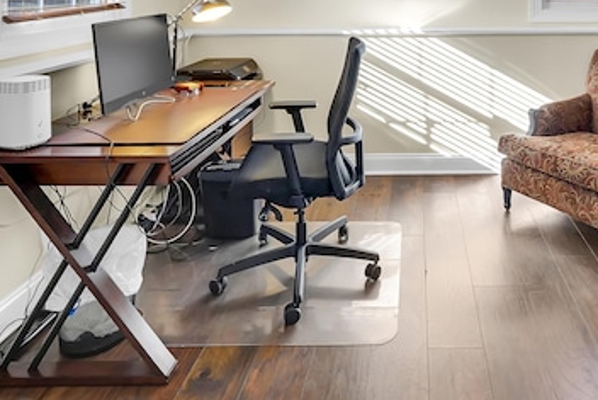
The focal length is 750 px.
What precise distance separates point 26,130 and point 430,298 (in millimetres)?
1570

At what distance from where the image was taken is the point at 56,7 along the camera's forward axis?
3.26 metres

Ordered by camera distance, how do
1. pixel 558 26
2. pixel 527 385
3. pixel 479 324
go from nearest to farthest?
1. pixel 527 385
2. pixel 479 324
3. pixel 558 26

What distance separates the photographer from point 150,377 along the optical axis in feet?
7.94

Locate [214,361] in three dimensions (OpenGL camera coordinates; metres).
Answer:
(-0.27, -0.53, -2.54)

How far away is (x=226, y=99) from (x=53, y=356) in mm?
1350

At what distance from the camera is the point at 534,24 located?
4757 mm

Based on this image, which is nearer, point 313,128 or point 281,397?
point 281,397

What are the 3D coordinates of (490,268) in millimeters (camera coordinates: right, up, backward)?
(839, -300, -3256)

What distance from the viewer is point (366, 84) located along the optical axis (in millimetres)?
4999

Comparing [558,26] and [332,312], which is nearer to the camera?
[332,312]

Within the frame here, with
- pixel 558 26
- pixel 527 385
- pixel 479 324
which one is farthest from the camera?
pixel 558 26

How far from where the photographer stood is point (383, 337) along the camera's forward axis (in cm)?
263

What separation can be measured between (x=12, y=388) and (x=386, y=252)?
1.68 m

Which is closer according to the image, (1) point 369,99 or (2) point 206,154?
(2) point 206,154

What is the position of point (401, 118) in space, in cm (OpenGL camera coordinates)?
(69, 55, -500)

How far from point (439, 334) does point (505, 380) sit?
0.38m

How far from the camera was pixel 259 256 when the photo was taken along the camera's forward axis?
10.2ft

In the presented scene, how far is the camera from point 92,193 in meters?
3.62

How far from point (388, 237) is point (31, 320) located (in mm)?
1784

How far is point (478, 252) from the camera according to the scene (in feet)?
11.4

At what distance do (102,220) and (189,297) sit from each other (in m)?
0.88

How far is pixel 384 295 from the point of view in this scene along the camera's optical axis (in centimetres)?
299
